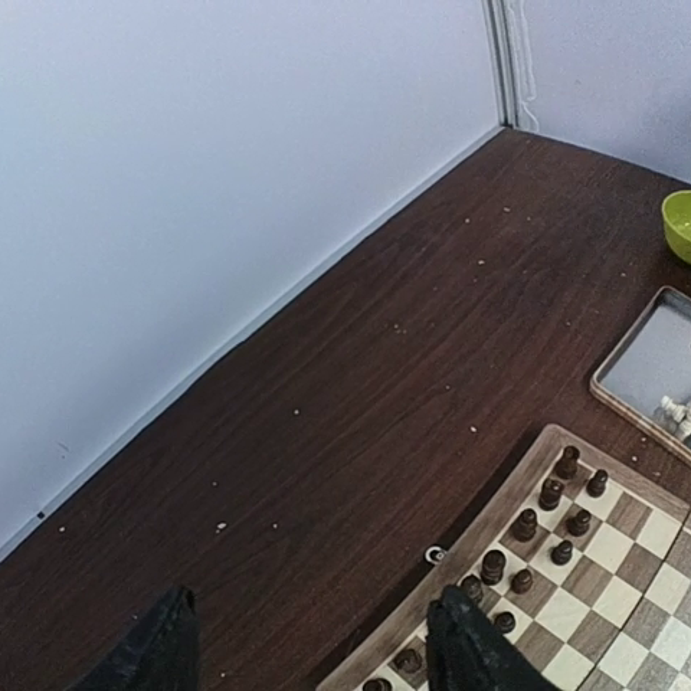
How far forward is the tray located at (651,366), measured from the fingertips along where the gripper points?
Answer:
29.4 centimeters
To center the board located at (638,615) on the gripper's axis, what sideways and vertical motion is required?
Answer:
23.0 centimeters to the right; 18.2 centimeters down
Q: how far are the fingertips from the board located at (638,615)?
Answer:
30.9 centimeters
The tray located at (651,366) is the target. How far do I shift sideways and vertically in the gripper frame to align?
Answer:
32.9 centimeters to the right; 8.0 centimeters down
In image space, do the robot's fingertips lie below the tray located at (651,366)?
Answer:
yes
